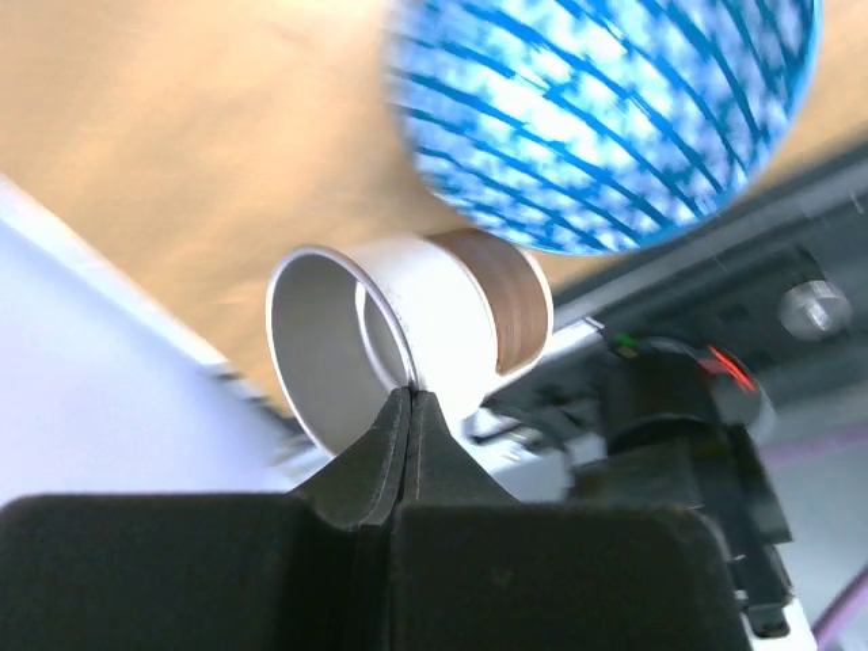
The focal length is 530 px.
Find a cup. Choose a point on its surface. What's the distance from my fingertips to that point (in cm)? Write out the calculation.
Where the fingertips would meet: at (414, 399), depth ≈ 14.9 cm
Cup: at (444, 312), depth ≈ 15.3 cm
Forward = object depth − fingertip depth = 15.3 − 14.9 = 0.4 cm
Right of the fingertips ≈ 0.8 cm
Down from the fingertips ≈ -2.4 cm
Straight-line distance = √(forward² + right² + down²) = √(0.4² + 0.8² + (-2.4)²) = 2.6 cm
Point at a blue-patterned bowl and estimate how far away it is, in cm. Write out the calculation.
Position in the image: (586, 128)
Edges: (402, 127), (785, 127)
Apparent span = 785 − 402 = 383 px
Actual span ≈ 11.9 cm
Distance from the camera = focal length × actual span ÷ apparent span = 530 × 11.9 ÷ 383 = 16.5 cm
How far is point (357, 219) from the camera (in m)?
0.28
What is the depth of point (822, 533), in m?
0.40
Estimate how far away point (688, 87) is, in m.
0.17
